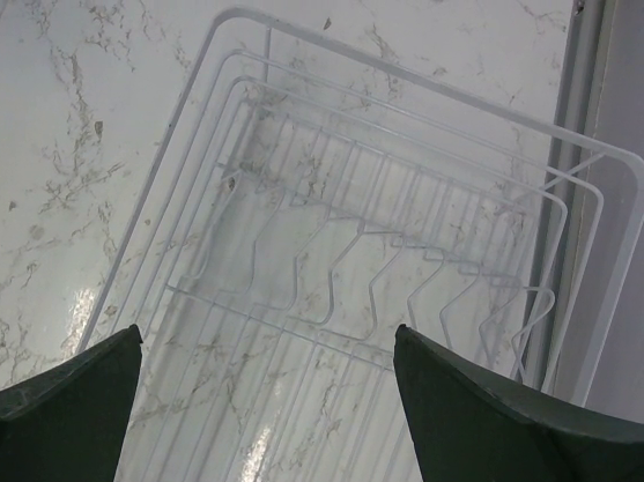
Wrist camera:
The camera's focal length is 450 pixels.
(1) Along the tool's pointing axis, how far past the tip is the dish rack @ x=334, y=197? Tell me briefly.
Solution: It's 23.4 cm.
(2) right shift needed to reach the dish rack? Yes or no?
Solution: Yes
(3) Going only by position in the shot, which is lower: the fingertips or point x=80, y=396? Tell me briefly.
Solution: Point x=80, y=396 is lower in the shot.
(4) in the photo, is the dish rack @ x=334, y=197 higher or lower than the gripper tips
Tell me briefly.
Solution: In the photo, the dish rack @ x=334, y=197 appears higher than the gripper tips.
